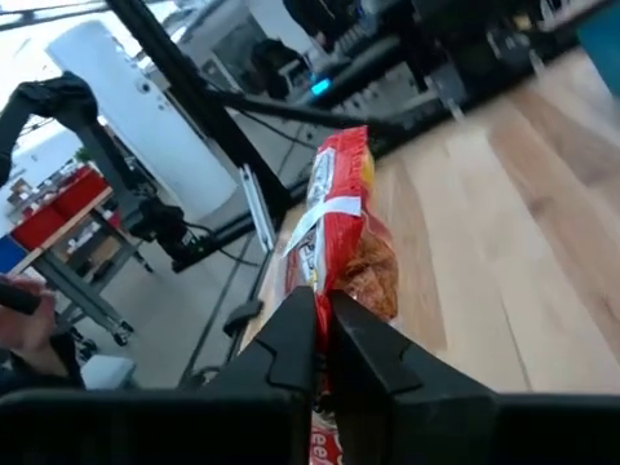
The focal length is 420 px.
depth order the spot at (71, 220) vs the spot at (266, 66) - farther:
the spot at (266, 66)
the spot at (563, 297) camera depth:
0.3 metres
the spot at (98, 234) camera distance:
4.0 metres
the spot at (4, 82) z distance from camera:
3.9 metres
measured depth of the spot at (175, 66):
0.6 metres
